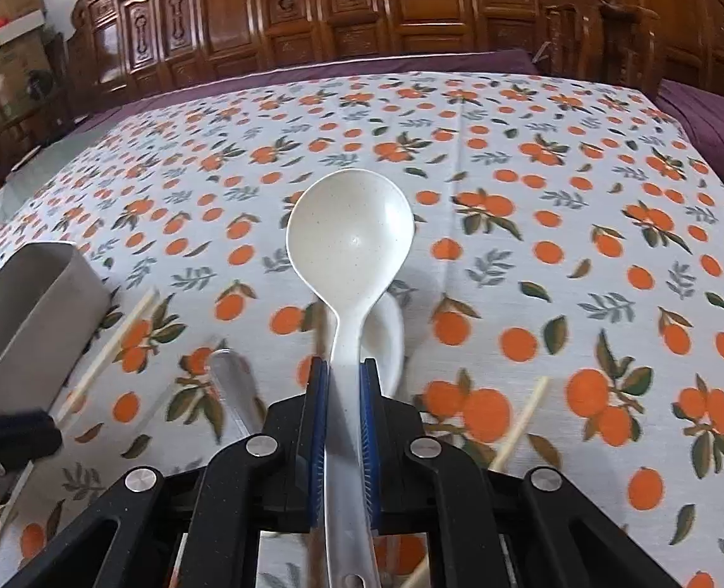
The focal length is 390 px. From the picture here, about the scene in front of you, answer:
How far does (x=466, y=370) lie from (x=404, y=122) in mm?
307

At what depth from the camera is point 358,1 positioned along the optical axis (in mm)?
965

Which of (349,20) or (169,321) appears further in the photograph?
(349,20)

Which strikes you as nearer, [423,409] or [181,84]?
[423,409]

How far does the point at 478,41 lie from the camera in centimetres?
94.4

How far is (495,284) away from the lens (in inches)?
8.81

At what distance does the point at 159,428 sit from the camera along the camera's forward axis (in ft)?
0.608

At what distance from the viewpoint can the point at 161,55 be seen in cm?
121.7

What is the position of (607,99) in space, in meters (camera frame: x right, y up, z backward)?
(0.342, 0.259, -0.406)

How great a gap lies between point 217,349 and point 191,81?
1.463 meters

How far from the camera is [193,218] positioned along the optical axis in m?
0.325

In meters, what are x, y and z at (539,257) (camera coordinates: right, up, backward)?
(0.115, 0.022, -0.232)

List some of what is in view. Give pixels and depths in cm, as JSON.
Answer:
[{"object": "smooth white plastic ladle", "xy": [349, 235], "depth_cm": 16.6}]

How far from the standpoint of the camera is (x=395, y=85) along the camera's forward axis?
19.54 inches

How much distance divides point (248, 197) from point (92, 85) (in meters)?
1.857

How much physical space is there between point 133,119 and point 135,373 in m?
0.711

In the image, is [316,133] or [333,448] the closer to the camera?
[333,448]

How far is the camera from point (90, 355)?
0.748ft
